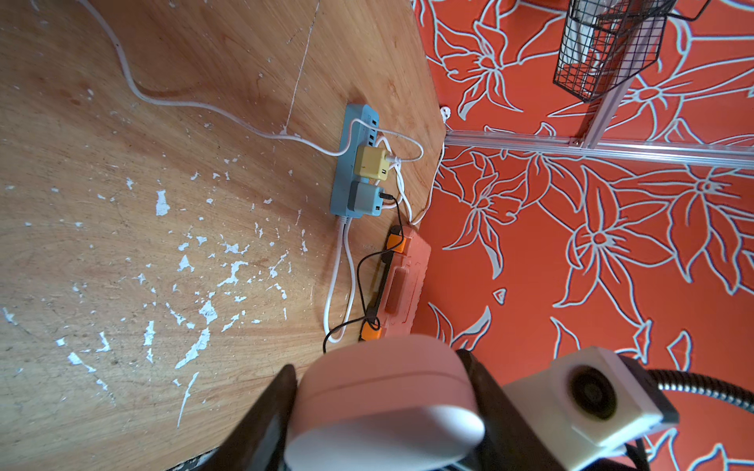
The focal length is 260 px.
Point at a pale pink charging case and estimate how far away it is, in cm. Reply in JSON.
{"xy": [386, 403], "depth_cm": 6.5}
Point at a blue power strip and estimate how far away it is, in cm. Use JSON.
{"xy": [359, 112], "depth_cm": 38.6}
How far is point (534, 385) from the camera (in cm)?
16.6
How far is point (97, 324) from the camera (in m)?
0.19
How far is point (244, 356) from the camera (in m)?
0.32
